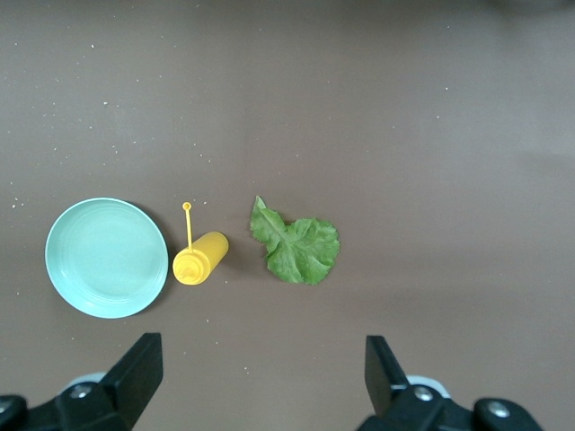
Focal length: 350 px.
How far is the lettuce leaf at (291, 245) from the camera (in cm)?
57.5
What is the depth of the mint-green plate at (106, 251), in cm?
55.4
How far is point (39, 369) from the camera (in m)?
0.60
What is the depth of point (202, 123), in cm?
55.4
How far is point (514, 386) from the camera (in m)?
0.60
